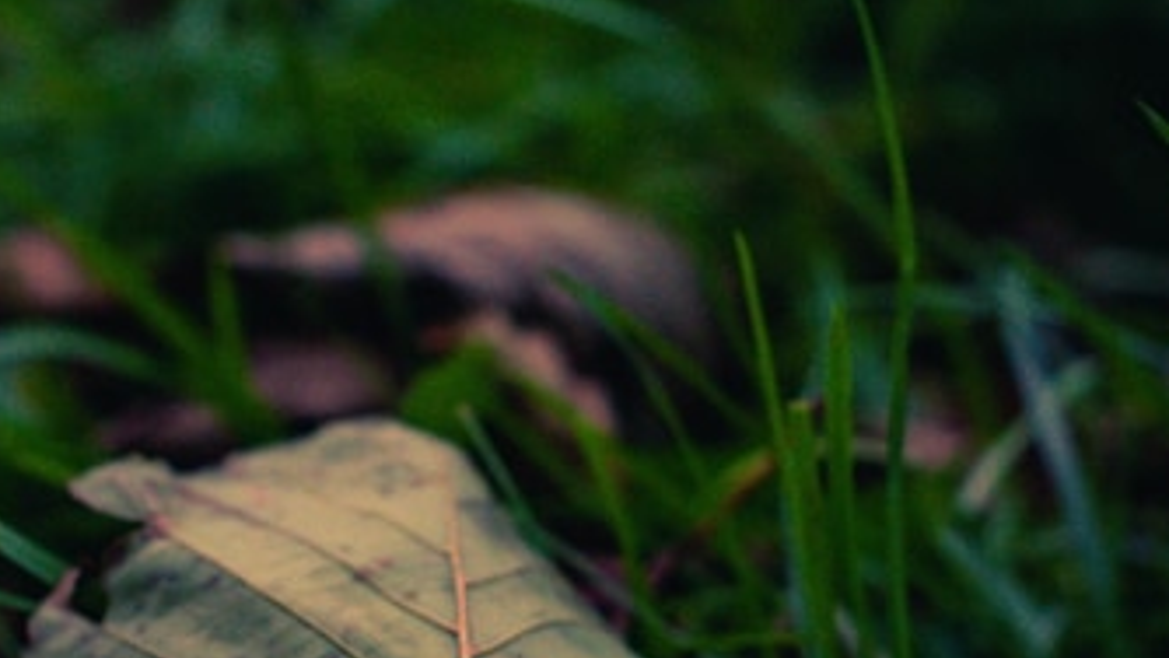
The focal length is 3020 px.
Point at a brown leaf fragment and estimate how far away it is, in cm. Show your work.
Location: (491, 264)
Opposite edges: (225, 250), (694, 274)
Apparent size = sqrt((694 - 225)^2 + (274 - 250)^2) = 470 px
True size ≈ 5.2 cm
Depth = focal length * true size / apparent size = 3020 * 5.2 / 470 = 33.4 cm
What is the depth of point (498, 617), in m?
0.25
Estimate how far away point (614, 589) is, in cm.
27.1
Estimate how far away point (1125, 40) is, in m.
0.40
